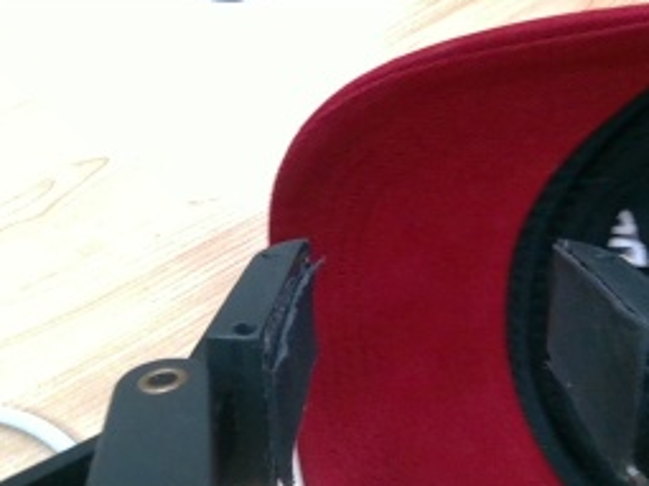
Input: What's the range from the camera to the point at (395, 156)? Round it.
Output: roughly 0.14 metres
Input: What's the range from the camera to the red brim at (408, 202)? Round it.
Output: roughly 0.15 metres
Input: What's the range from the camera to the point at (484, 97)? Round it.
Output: roughly 0.13 metres
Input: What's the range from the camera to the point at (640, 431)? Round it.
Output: roughly 0.07 metres
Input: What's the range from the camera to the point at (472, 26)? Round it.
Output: roughly 0.34 metres
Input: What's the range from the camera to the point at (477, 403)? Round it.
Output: roughly 0.17 metres
